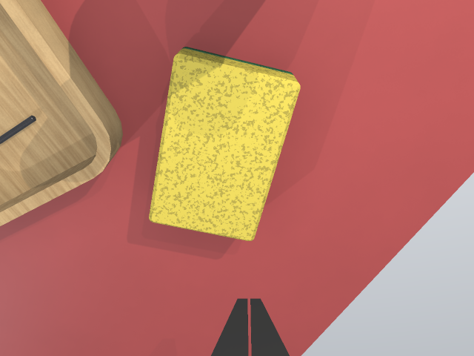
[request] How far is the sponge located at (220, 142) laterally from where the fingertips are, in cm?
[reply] 1.5 cm to the left
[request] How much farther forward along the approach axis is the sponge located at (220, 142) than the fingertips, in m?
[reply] approximately 0.092 m
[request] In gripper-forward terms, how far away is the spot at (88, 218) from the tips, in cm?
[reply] approximately 12.0 cm
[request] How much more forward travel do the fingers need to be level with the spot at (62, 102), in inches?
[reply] approximately 4.6 in
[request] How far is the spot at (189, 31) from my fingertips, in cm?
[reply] approximately 14.9 cm
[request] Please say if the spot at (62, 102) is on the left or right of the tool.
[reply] left
